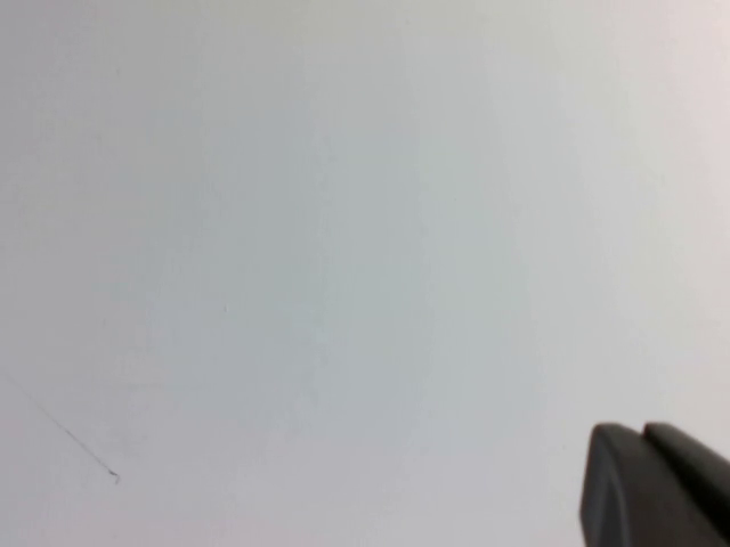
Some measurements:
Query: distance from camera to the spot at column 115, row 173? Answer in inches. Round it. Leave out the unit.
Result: 21
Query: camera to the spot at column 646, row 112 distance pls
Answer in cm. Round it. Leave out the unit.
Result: 56
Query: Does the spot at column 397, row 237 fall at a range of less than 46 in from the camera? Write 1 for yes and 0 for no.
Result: 1
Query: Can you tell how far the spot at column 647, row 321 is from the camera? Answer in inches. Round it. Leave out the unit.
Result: 22
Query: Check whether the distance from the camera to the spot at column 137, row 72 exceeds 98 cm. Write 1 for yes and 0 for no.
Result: 0
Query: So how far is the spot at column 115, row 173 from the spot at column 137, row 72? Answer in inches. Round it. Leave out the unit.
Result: 3
